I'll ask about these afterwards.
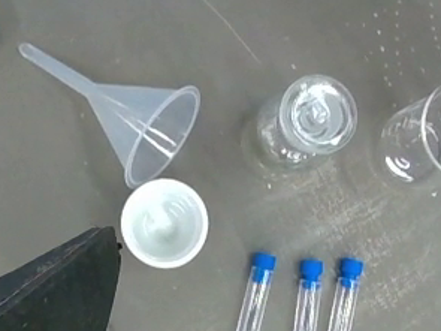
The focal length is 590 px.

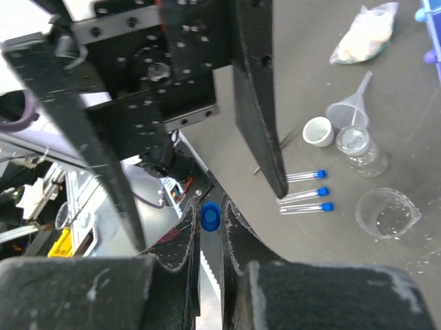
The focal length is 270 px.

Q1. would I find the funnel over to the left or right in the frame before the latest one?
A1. left

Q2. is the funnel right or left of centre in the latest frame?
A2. right

